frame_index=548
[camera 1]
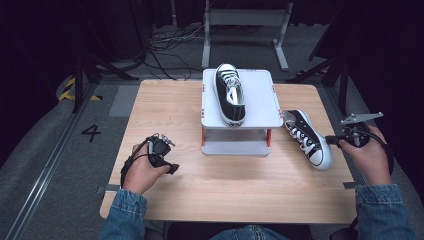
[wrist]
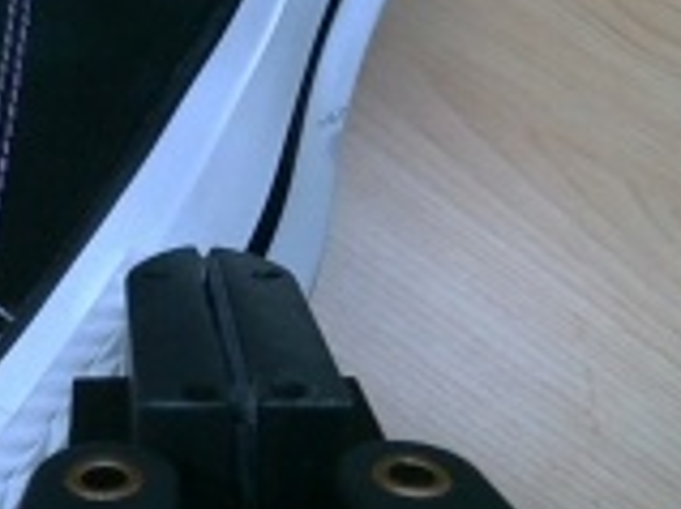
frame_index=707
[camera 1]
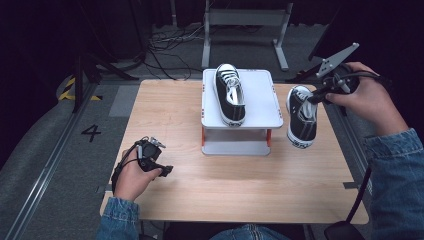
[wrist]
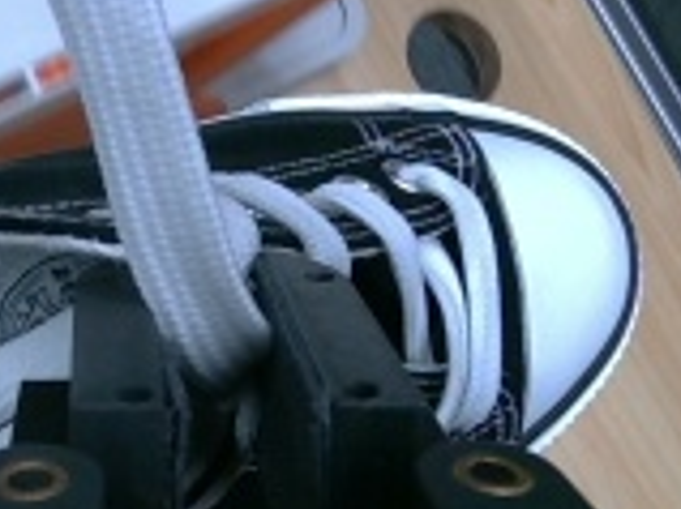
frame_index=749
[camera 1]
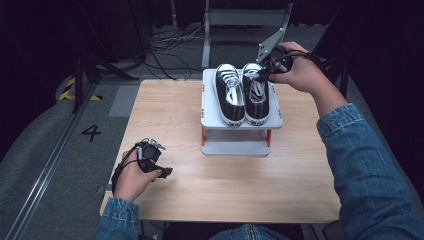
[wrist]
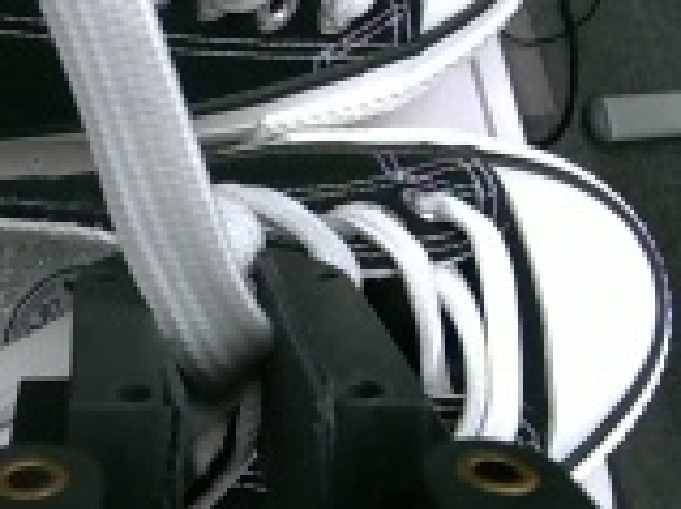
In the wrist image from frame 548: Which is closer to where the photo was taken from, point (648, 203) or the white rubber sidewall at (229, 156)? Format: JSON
{"result": "white rubber sidewall at (229, 156)"}
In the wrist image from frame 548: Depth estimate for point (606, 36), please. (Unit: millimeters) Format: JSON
{"result_mm": 275}
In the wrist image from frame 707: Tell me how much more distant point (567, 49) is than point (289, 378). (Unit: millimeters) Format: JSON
{"result_mm": 395}
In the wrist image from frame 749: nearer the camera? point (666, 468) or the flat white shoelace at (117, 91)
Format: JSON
{"result": "flat white shoelace at (117, 91)"}
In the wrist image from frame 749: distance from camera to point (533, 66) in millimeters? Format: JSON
{"result_mm": 1489}
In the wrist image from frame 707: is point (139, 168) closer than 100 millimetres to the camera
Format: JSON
{"result": true}
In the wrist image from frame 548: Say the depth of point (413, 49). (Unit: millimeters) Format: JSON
{"result_mm": 257}
